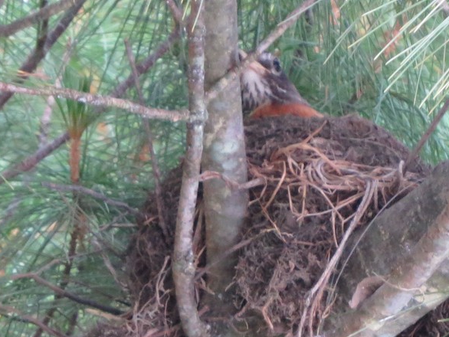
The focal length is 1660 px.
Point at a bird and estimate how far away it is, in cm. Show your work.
Pixel: (271, 91)
Edge pixels: (240, 57), (320, 118)
Apparent span = √((320 − 240)² + (118 − 57)²) = 101 px
Physical span ≈ 8.2 cm
Distance from the camera = focal length × physical span / apparent span = 1660 × 8.2 / 101 = 134.8 cm
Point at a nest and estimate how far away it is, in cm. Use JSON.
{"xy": [281, 292], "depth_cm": 102.3}
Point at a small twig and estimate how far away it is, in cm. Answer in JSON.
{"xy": [194, 148], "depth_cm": 95.7}
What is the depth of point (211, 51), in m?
0.981
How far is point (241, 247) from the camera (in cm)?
105.6
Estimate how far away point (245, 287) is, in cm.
103.3
